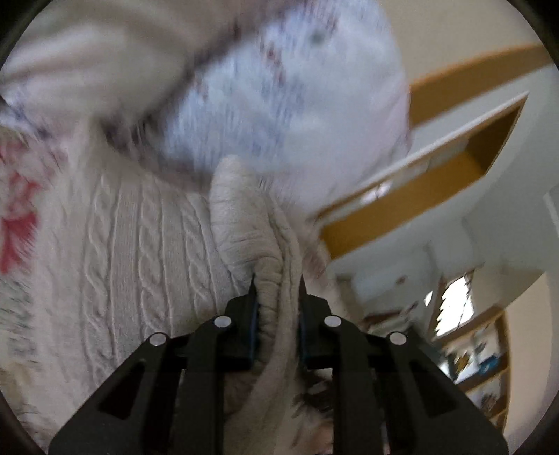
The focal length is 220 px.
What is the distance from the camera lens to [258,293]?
103 mm

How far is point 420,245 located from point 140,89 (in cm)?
408.6

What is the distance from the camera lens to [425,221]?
2.74 metres

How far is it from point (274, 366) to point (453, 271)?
4.78m

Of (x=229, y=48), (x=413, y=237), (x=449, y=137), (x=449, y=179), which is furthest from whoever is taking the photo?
(x=413, y=237)

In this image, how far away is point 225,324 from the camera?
77 mm

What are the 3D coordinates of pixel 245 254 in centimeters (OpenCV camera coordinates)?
(-1.8, 1.4, 11.8)

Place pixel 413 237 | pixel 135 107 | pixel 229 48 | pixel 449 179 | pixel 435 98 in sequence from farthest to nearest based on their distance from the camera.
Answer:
pixel 413 237
pixel 449 179
pixel 435 98
pixel 229 48
pixel 135 107

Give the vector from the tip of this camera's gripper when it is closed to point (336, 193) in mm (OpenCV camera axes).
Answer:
(122, -109, 301)

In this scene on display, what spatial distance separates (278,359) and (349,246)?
67.05 inches

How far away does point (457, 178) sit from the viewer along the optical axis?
4.399 feet

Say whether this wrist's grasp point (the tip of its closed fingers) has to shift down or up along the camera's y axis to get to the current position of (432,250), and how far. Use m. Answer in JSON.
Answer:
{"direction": "down", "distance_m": 0.372}

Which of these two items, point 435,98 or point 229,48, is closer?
point 229,48

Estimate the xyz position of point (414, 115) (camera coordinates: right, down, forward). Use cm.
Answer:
(37.5, -31.0, 44.3)

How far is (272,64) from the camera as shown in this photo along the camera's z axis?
0.19 meters

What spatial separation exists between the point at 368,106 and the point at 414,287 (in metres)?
4.51

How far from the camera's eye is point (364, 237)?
1623 millimetres

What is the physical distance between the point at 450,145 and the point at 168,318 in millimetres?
1009

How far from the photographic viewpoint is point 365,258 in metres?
3.33

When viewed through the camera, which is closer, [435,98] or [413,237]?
[435,98]

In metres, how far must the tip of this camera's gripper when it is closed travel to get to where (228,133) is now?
0.19

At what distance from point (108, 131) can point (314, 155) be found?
0.914 ft

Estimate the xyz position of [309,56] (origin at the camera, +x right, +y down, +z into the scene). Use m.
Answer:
(0.037, -0.206, 0.195)

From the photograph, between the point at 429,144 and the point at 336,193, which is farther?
the point at 429,144

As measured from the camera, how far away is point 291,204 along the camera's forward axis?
39.7 centimetres

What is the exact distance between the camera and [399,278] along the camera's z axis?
3.80 metres

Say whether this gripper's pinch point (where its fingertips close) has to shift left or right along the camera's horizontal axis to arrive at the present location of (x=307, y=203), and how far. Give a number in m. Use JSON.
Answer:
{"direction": "right", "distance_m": 0.057}
